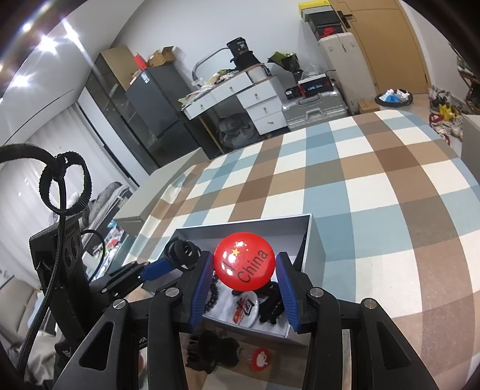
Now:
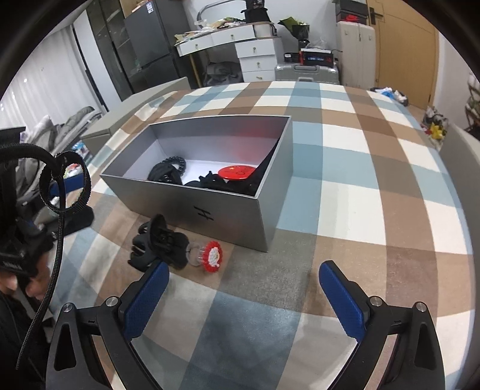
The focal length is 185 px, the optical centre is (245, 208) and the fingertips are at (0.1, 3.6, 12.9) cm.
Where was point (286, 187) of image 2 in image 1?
[320, 281]
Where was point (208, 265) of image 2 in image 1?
[257, 366]
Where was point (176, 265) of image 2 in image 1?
[228, 365]
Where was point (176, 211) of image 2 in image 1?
[222, 326]
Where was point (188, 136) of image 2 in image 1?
[217, 238]
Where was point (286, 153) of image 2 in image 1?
[315, 244]
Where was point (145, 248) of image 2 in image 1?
[199, 358]
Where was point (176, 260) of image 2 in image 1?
[227, 363]
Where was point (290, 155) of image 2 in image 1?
[319, 241]
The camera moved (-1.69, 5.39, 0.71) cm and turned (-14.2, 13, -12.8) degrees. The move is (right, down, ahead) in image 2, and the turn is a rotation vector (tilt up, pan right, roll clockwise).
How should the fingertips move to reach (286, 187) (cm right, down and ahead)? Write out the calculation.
In image 1: (320, 281)
Lens distortion: too large to triangulate
Depth by eye ≈ 16.1 cm
Right of the camera = (x - centre x) * depth / focal length = (286 - 245) * 16.1 / 185 = 3.6 cm
Down from the camera = (y - centre y) * depth / focal length = (187 - 208) * 16.1 / 185 = -1.8 cm
Offset = (right, down, depth) - fingertips = (3.6, -1.8, 16.1) - (0.1, 3.6, 12.9) = (3.5, -5.4, 3.2) cm
Between the fingers? no
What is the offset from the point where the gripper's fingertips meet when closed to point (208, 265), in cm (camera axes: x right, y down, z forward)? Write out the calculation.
In image 1: (257, 366)
Lens distortion: too large to triangulate
Depth by eye ≈ 12.6 cm
Right of the camera = (x - centre x) * depth / focal length = (208 - 245) * 12.6 / 185 = -2.5 cm
Down from the camera = (y - centre y) * depth / focal length = (265 - 208) * 12.6 / 185 = 3.9 cm
Offset = (right, down, depth) - fingertips = (-2.5, 3.9, 12.6) - (0.1, 3.6, 12.9) = (-2.6, 0.3, -0.3) cm
Between the fingers? maybe
